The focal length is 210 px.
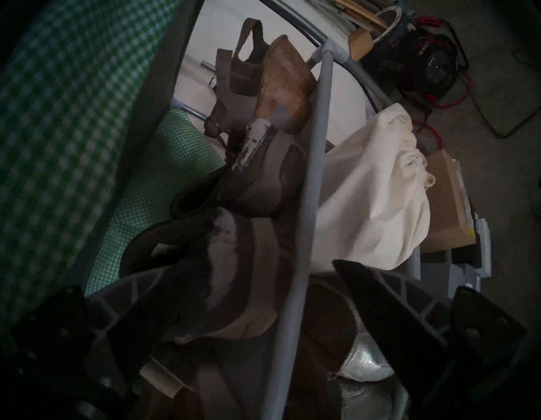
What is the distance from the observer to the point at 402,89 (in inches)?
34.64

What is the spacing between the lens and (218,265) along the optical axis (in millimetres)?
97

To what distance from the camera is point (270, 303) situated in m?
0.107

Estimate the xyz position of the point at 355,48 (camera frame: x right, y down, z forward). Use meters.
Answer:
(0.477, -0.886, 1.001)

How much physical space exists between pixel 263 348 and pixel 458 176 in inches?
15.54

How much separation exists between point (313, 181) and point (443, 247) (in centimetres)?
30.8

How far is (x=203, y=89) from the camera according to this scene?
1.558ft

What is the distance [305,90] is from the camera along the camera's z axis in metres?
0.237

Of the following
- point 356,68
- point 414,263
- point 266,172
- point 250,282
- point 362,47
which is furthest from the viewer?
point 362,47

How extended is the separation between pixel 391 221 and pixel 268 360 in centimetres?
17.2

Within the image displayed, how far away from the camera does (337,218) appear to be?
0.248 metres

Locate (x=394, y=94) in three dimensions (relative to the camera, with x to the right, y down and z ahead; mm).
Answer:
(706, -639, 1045)

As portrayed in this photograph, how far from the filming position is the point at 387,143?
0.217 m

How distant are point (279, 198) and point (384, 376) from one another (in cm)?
19.9

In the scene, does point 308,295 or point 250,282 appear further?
point 308,295

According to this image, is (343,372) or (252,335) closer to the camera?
(252,335)

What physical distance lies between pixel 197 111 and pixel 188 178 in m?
0.155

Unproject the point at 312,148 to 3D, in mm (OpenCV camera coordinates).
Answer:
(35, -49, 166)

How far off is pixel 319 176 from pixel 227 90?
128 mm

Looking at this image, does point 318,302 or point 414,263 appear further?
point 318,302

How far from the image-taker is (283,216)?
15.8cm

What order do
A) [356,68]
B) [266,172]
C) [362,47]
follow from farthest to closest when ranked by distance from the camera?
[362,47] > [356,68] > [266,172]

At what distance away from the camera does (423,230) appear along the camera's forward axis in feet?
0.704
